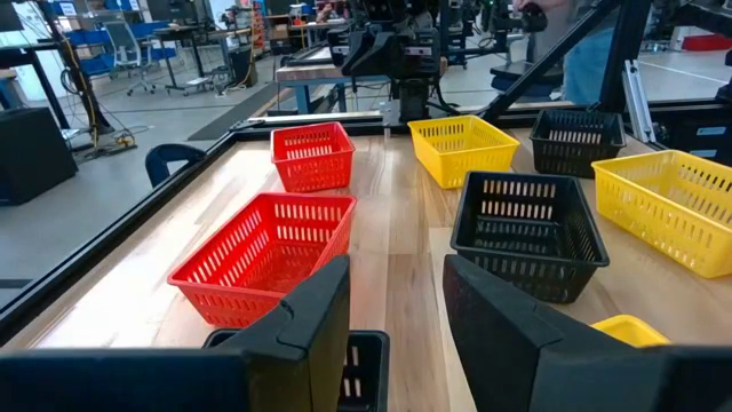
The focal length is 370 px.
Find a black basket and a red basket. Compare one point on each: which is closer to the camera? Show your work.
Black basket: at (567, 147), depth ≈ 50.3 cm
Red basket: at (286, 234), depth ≈ 41.0 cm
Compare the depths: 41.0 < 50.3
Closer: red basket
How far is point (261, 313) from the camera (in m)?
0.285
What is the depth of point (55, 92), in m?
3.838
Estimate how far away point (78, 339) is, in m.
0.311
